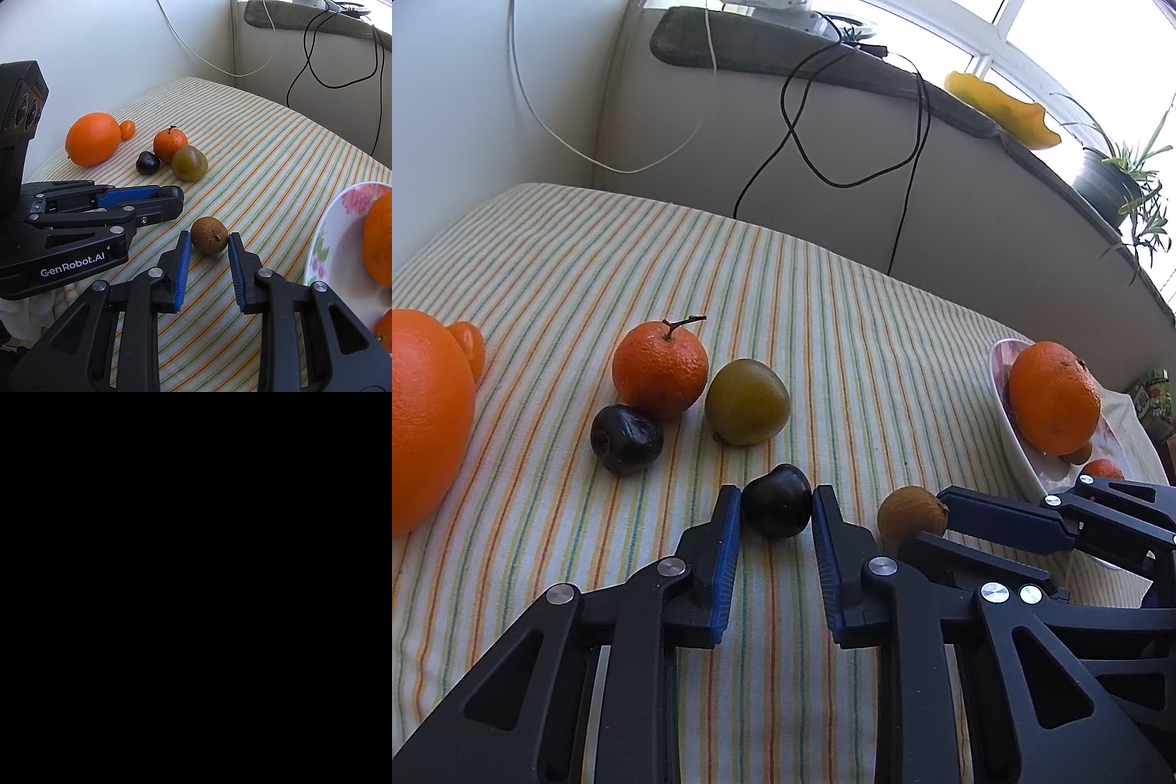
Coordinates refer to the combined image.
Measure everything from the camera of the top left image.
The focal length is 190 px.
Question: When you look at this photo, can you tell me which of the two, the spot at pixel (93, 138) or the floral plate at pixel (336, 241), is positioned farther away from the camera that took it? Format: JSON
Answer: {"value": "spot at pixel (93, 138)"}

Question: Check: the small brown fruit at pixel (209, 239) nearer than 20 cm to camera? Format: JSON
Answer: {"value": true}

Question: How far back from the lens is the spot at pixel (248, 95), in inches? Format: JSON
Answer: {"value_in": 10.3}

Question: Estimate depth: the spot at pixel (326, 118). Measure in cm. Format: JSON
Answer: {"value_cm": 32.7}

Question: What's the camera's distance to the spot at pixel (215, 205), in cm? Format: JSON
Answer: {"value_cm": 15.6}

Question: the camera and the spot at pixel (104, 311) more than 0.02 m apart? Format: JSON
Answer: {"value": true}

